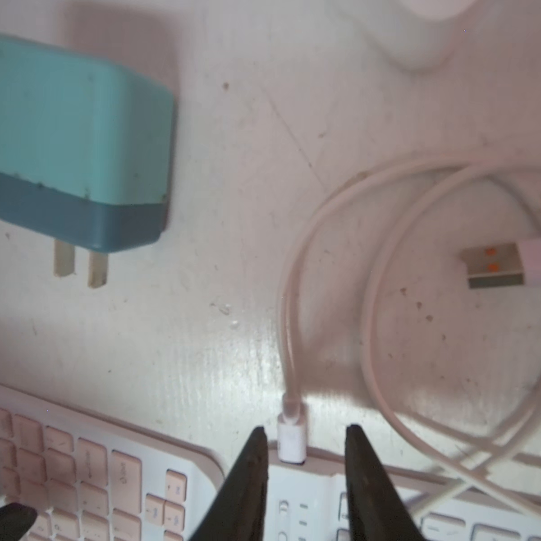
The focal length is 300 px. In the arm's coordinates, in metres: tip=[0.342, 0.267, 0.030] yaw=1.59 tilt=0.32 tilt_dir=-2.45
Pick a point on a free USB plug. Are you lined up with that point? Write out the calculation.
Free USB plug: at (496, 264)
Where the gripper would land: (321, 408)
Error right in the picture ≈ 0.051 m
Error up in the picture ≈ 0.053 m
Picture right, in the arm's axes = (cos(yaw), sin(yaw)) = (cos(1.59), sin(1.59)) = (-0.019, 1.000)
Picture up, in the arm's axes = (-sin(yaw), cos(yaw)) = (-1.000, -0.019)
Move = error right · picture right + error up · picture up = 0.051 · (-0.019, 1.000) + 0.053 · (-1.000, -0.019) = (-0.054, 0.050) m
New position = tip + move = (0.342, 0.267) + (-0.054, 0.050) = (0.288, 0.317) m
Distance to move = √((-0.054)² + 0.050²) = 0.074 m
Lined up (within 0.02 m)? 0.074 ≥ 0.02, so no
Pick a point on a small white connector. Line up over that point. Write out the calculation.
Small white connector: at (291, 440)
Where the gripper would land: (321, 408)
Error right in the picture ≈ -0.010 m
Error up in the picture ≈ -0.011 m
Picture right, in the arm's axes = (cos(yaw), sin(yaw)) = (cos(1.59), sin(1.59)) = (-0.019, 1.000)
Picture up, in the arm's axes = (-sin(yaw), cos(yaw)) = (-1.000, -0.019)
Move = error right · picture right + error up · picture up = -0.010 · (-0.019, 1.000) + (-0.011) · (-1.000, -0.019) = (0.011, -0.010) m
New position = tip + move = (0.342, 0.267) + (0.011, -0.010) = (0.353, 0.257) m
Distance to move = √(0.011² + (-0.010)²) = 0.015 m
Lined up already (within 0.02 m)? 0.015 < 0.02, so yes
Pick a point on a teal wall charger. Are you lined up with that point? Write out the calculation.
Teal wall charger: at (79, 140)
Where the gripper would land: (321, 408)
Error right in the picture ≈ -0.059 m
Error up in the picture ≈ 0.083 m
Picture right, in the arm's axes = (cos(yaw), sin(yaw)) = (cos(1.59), sin(1.59)) = (-0.019, 1.000)
Picture up, in the arm's axes = (-sin(yaw), cos(yaw)) = (-1.000, -0.019)
Move = error right · picture right + error up · picture up = -0.059 · (-0.019, 1.000) + 0.083 · (-1.000, -0.019) = (-0.082, -0.061) m
New position = tip + move = (0.342, 0.267) + (-0.082, -0.061) = (0.260, 0.206) m
Distance to move = √((-0.082)² + (-0.061)²) = 0.102 m
Lined up (within 0.02 m)? 0.102 ≥ 0.02, so no
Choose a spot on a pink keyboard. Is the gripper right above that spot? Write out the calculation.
Pink keyboard: at (79, 472)
Where the gripper would land: (321, 408)
Error right in the picture ≈ -0.111 m
Error up in the picture ≈ -0.045 m
Picture right, in the arm's axes = (cos(yaw), sin(yaw)) = (cos(1.59), sin(1.59)) = (-0.019, 1.000)
Picture up, in the arm's axes = (-sin(yaw), cos(yaw)) = (-1.000, -0.019)
Move = error right · picture right + error up · picture up = -0.111 · (-0.019, 1.000) + (-0.045) · (-1.000, -0.019) = (0.047, -0.110) m
New position = tip + move = (0.342, 0.267) + (0.047, -0.110) = (0.389, 0.157) m
Distance to move = √(0.047² + (-0.110)²) = 0.120 m
Lined up (within 0.02 m)? 0.120 ≥ 0.02, so no
